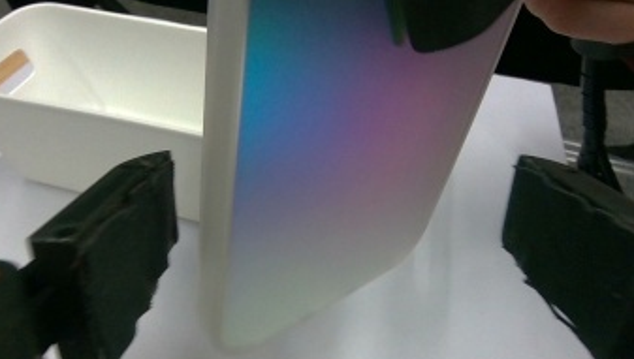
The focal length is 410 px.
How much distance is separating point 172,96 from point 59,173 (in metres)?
0.096

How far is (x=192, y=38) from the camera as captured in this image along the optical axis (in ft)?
0.881

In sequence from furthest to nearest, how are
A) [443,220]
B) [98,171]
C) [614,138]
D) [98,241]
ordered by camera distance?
[614,138] → [443,220] → [98,171] → [98,241]

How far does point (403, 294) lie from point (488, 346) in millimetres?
54

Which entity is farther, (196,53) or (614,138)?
(614,138)

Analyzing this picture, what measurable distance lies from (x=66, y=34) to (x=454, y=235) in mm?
315

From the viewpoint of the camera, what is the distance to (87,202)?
0.233 feet

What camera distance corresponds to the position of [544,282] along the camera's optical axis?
0.085m

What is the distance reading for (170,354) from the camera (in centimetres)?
22.6

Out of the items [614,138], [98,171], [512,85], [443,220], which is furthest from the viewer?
[614,138]

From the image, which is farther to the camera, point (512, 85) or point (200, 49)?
point (512, 85)

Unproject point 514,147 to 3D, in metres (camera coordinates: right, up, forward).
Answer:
(0.167, 0.027, 0.349)

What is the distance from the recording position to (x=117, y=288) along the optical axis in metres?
0.070

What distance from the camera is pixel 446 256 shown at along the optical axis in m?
0.278

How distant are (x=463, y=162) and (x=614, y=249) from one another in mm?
276

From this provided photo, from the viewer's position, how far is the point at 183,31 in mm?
265

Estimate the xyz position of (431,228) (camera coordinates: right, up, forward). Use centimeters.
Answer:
(8.0, -3.4, 29.1)

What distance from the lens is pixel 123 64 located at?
0.977 feet

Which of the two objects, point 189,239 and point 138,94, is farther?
point 138,94

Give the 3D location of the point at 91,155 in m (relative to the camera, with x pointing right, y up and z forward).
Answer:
(-0.135, 0.015, 0.239)

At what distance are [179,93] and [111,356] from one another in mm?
265

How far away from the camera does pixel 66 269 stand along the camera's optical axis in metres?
0.060

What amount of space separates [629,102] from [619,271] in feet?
5.707
